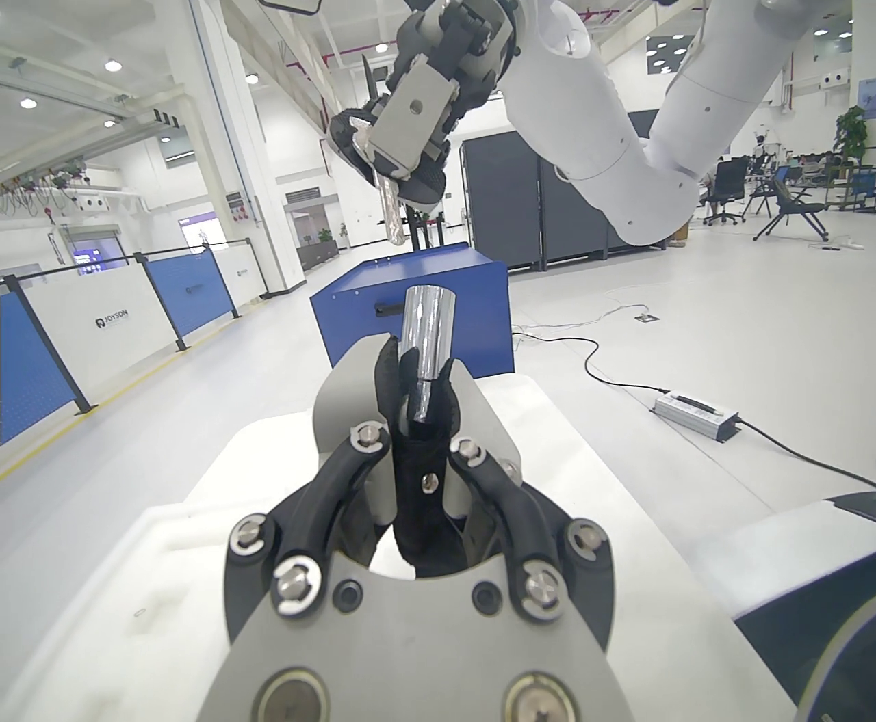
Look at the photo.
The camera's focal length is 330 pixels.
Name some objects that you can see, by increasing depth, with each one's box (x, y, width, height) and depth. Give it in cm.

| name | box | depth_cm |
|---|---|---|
| blue metal cabinet | [311, 243, 203, 135] | 67.4 |
| silver power adapter | [653, 391, 86, 52] | 113.3 |
| white partition panel | [27, 263, 148, 129] | 297.3 |
| dark gray cabinet | [461, 110, 196, 159] | 370.7 |
| black office chair | [742, 178, 35, 42] | 415.7 |
| blue partition panel | [149, 252, 84, 84] | 421.3 |
| black office chair | [704, 156, 45, 70] | 425.7 |
| white partition panel | [214, 244, 52, 64] | 532.0 |
| dark gray cabinet | [297, 240, 42, 31] | 699.5 |

